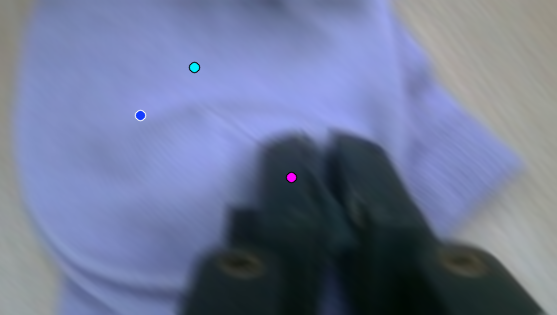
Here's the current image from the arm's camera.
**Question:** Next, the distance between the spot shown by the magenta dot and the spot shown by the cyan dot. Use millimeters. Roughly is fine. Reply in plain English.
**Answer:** Best guess: 43 mm.

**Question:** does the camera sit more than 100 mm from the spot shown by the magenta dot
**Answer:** no

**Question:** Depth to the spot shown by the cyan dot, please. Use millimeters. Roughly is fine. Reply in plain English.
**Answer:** I'd estimate 113 mm.

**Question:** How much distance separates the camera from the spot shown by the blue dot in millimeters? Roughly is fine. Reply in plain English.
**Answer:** I'd say 108 mm.

